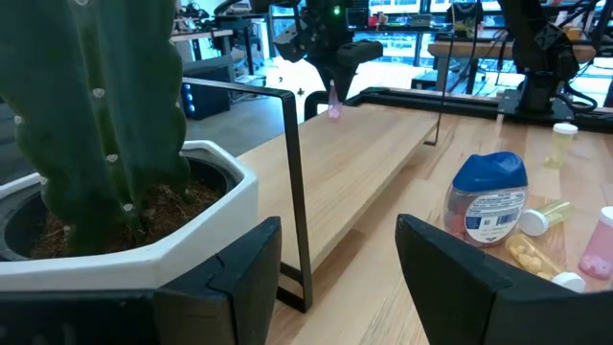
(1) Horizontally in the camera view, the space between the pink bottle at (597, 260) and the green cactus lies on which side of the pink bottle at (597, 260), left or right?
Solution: Left
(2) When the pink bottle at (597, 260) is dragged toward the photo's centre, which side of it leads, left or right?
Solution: Left
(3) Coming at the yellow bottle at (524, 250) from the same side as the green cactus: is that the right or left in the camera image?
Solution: Left
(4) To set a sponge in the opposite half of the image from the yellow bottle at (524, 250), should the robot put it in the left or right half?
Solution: Left
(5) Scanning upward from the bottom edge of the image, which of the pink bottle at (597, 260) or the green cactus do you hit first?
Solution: The pink bottle
